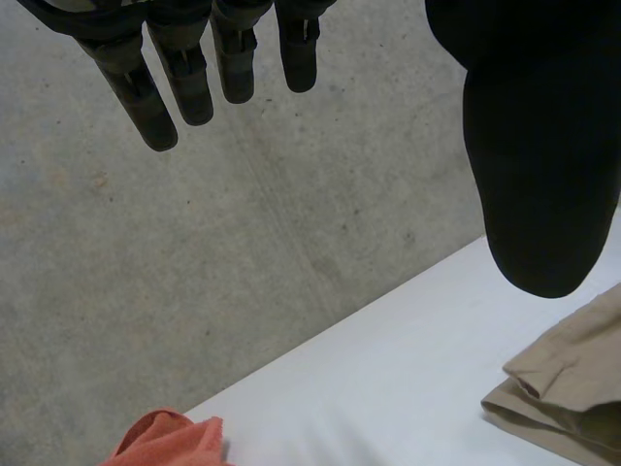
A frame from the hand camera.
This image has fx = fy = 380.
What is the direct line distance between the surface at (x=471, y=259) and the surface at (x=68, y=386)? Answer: 70.9 cm
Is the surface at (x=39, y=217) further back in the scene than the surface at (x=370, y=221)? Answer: No
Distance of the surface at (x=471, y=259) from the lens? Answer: 68.6 cm
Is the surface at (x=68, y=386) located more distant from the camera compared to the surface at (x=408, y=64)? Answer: No
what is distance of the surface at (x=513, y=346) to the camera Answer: 36.5 cm
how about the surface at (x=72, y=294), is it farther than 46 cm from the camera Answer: Yes
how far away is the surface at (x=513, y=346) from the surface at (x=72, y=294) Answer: 63.0 cm
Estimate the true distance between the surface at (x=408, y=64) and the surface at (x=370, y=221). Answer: 33.9 cm
